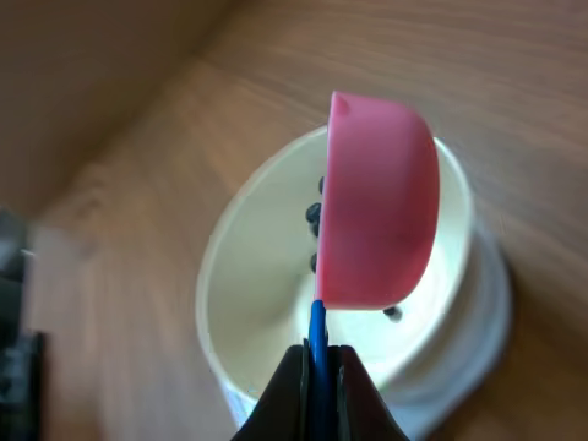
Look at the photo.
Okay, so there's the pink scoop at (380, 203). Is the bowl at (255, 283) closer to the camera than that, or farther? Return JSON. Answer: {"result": "farther"}
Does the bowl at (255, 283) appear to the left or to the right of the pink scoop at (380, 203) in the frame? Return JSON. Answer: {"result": "left"}
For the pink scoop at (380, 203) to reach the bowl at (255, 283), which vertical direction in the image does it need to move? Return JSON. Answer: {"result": "down"}
